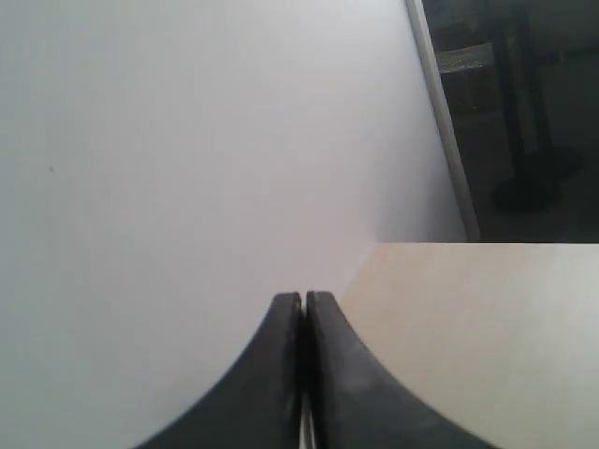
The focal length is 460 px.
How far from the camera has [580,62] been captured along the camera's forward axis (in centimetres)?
272.4

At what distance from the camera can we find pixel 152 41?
627 mm

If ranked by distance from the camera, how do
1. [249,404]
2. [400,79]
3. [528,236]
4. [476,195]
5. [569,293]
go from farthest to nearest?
[476,195] → [528,236] → [400,79] → [569,293] → [249,404]

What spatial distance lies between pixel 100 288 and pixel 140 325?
77 millimetres

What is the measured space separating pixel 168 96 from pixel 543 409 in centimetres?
66.8

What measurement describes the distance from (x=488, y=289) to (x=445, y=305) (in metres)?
0.082

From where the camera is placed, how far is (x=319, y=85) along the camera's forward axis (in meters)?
0.941

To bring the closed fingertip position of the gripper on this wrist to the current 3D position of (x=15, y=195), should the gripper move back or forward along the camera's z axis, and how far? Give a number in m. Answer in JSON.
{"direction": "forward", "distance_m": 0.366}

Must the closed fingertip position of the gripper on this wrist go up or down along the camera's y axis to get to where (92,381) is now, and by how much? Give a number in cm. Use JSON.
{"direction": "down", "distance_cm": 17.5}

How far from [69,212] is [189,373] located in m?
0.283

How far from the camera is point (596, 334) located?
27.40 inches

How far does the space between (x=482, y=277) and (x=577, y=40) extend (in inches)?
95.81

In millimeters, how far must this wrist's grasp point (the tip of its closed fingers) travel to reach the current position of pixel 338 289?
876

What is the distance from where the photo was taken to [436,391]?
0.718m

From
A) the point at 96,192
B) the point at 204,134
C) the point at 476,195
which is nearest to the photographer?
the point at 96,192

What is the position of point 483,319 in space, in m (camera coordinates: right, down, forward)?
(0.322, 0.201, 0.804)

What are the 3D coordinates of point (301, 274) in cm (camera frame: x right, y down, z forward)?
(0.8, 13.5, 87.5)

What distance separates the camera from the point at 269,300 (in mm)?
797

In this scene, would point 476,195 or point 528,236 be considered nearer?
point 528,236

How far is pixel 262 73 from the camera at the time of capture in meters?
0.801

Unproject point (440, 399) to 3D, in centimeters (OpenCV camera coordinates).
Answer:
(21.5, 29.7, 70.2)

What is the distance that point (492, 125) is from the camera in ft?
10.462

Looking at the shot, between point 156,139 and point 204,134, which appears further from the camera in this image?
point 204,134

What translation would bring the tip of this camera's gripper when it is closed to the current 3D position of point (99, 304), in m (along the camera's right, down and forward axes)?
(-0.237, 0.088, 0.433)

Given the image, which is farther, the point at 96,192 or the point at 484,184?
the point at 484,184

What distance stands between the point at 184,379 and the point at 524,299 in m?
0.580

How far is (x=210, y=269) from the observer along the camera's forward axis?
0.691 meters
